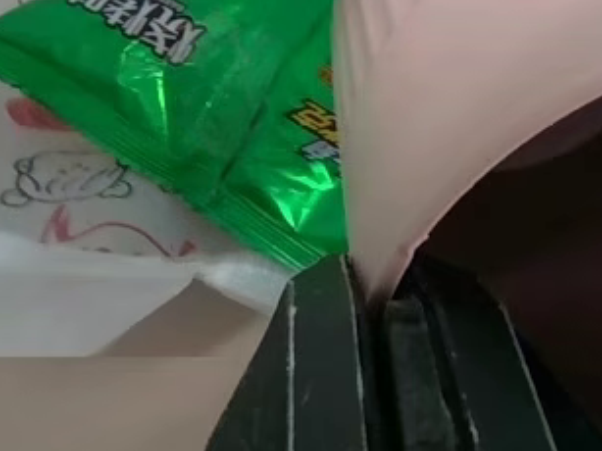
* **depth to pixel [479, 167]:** 0.067 meters
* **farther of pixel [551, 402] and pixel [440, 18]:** Pixel [440, 18]
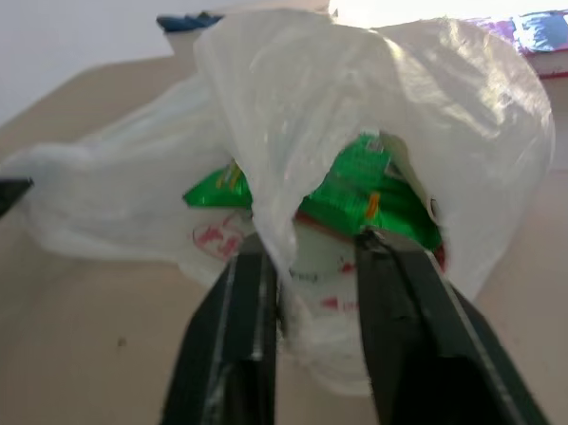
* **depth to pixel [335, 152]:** 0.109 meters
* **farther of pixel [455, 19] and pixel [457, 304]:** Pixel [455, 19]
